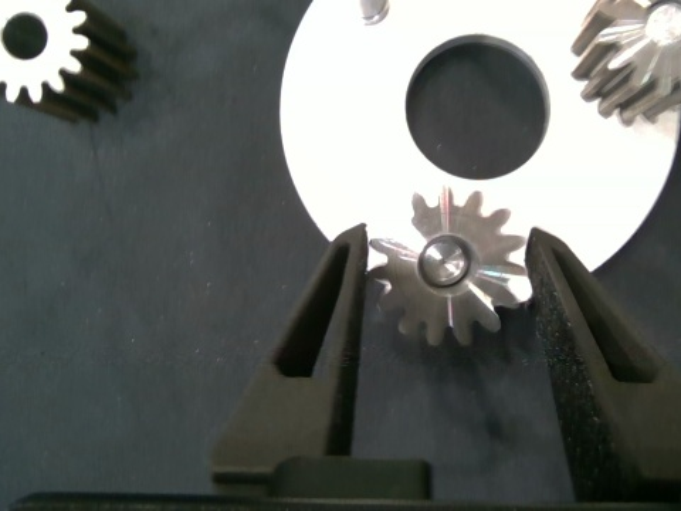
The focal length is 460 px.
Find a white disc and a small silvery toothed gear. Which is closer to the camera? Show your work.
White disc: pixel (583, 190), depth ≈ 15.9 cm
Small silvery toothed gear: pixel (653, 44), depth ≈ 12.7 cm
Compare the depths: 12.7 < 15.9
Closer: small silvery toothed gear
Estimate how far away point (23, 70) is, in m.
0.15
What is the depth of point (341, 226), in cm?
16.2
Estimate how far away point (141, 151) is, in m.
0.17
